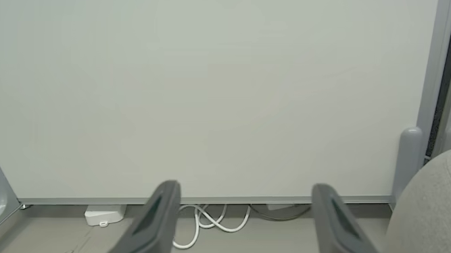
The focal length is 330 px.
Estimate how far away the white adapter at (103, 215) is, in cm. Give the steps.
Real size ≈ 9.8 cm
Edges: (84, 216), (124, 215)
Size in pixels = sqrt((124 - 84)^2 + (216 - 215)^2) = 40 px
Distance = focal length * real size / size in pixels = 330 * 9.8 / 40 = 80.9 cm
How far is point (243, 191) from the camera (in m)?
0.759
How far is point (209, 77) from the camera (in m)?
0.620
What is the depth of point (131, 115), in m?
0.681
